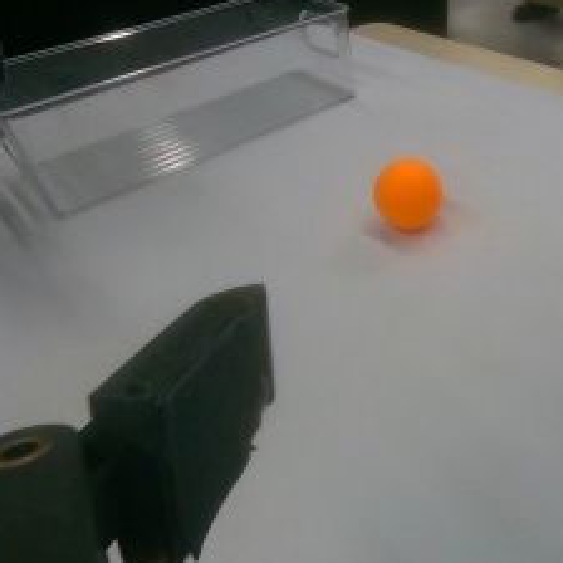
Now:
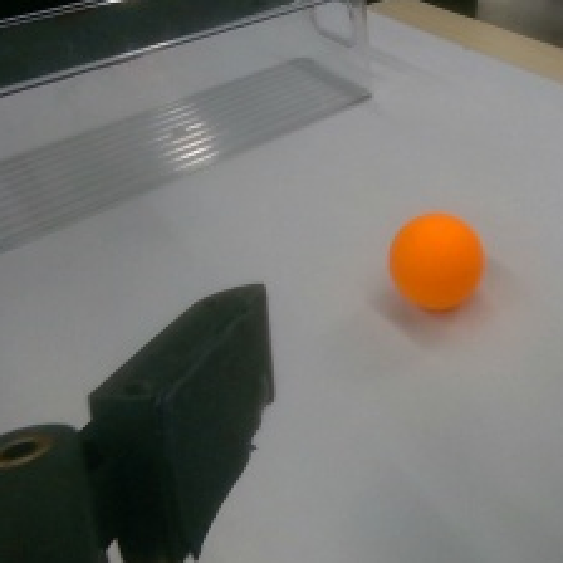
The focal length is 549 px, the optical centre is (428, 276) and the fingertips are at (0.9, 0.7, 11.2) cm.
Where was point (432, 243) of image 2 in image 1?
[403, 177]
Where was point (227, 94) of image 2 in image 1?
[243, 94]
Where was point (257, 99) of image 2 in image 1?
[265, 99]
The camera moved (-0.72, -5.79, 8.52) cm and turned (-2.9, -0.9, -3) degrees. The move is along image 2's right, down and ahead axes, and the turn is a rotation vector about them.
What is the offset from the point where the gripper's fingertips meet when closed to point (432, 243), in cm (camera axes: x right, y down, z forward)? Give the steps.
Same point in image 1: (403, 177)
Lens distortion: small
Without the rotation = (403, 177) rotated by (2.9, 0.9, 3) degrees = (417, 147)
Disparity in y = 147 - 243 = -96 px
Pixels from centre = 147 - 276 = -129 px
Depth = (focal length * move down - pixels from centre * move ahead) / disparity = (549 * (-5.79) - (-129) * 8.52) / (-96) = (-3178.71 - (-1099.08)) / (-96) = -2079.63 / (-96) = 21.7 cm
Right of the camera = (x - centre x) * depth / focal length = (432 - 428) * 21.7 / 549 = 0.2 cm
Down from the camera = (y - centre y) * depth / focal length = (243 - 276) * 21.7 / 549 = -1.3 cm
Offset = (right, down, depth) - fingertips = (0.2, -1.3, 21.7) - (0.9, 0.7, 11.2) = (-0.7, -2.0, 10.5) cm
Between the fingers? no
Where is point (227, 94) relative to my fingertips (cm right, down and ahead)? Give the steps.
Same point in image 1: (243, 94)
Lens distortion: small
Without the rotation = (243, 94) rotated by (2.9, 0.9, 3) degrees = (260, 54)
Disparity in y = 54 - 94 = -40 px
Pixels from centre = 54 - 276 = -222 px
Depth = (focal length * move down - pixels from centre * move ahead) / disparity = (549 * (-5.79) - (-222) * 8.52) / (-40) = (-3178.71 - (-1891.44)) / (-40) = -1287.27 / (-40) = 32.2 cm
Right of the camera ≈ -11.9 cm
Down from the camera ≈ -10.8 cm
Offset = (right, down, depth) - fingertips = (-11.9, -10.8, 32.2) - (0.9, 0.7, 11.2) = (-12.8, -11.5, 21.0) cm
Between the fingers? no
